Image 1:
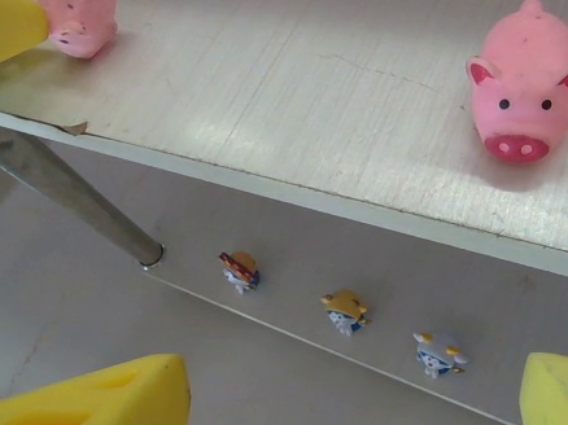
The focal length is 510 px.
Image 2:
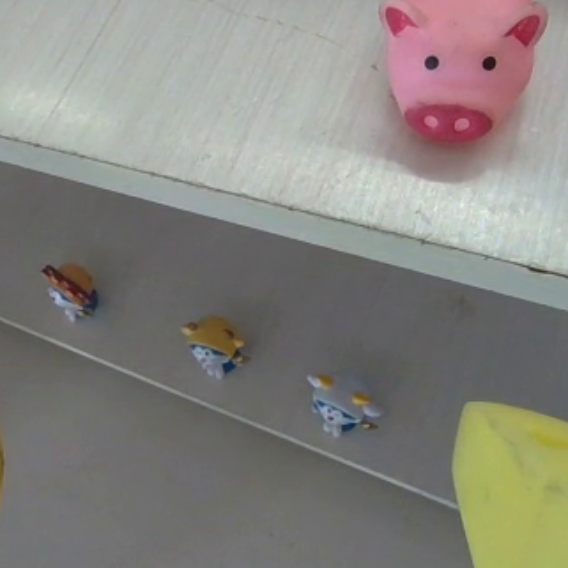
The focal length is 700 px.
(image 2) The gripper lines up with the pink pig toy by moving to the right.
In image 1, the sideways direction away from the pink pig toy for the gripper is left.
